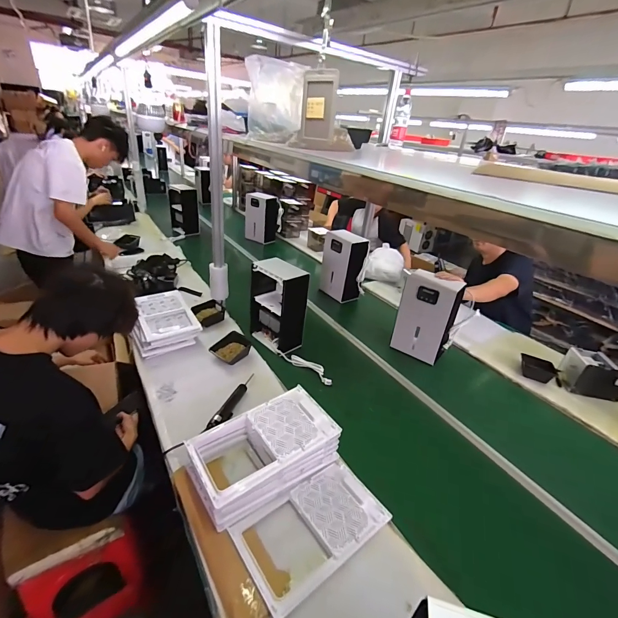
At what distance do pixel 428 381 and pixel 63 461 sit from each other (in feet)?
5.13

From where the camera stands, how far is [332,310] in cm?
194.1

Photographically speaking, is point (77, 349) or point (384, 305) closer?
point (77, 349)

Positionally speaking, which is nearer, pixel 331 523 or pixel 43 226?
pixel 331 523

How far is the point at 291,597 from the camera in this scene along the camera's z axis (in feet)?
2.14

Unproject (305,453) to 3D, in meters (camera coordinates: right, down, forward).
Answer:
(-0.008, 0.365, 0.833)

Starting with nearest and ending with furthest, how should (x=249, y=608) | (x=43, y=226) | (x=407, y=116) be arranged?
(x=249, y=608)
(x=407, y=116)
(x=43, y=226)

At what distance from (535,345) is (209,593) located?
166.4 centimetres

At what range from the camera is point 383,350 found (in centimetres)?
183.4

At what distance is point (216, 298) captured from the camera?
159.9cm

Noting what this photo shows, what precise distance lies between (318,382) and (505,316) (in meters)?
1.14

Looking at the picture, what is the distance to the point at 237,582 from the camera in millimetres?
671

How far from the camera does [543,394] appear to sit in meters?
1.33

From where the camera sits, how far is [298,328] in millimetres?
1381

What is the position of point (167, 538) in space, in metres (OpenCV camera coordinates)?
(-0.552, 0.896, 1.283)

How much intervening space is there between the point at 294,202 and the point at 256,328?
163.1cm

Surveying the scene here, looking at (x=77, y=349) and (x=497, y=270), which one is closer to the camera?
(x=77, y=349)

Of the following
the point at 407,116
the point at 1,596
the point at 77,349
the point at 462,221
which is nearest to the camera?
the point at 77,349

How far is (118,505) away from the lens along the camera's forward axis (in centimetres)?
105.3

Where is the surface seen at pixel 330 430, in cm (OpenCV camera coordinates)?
(5.8, 32.3, 87.3)

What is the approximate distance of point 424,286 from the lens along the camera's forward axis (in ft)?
4.38

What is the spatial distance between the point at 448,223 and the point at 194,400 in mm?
2090

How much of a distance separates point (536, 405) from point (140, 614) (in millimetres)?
1697
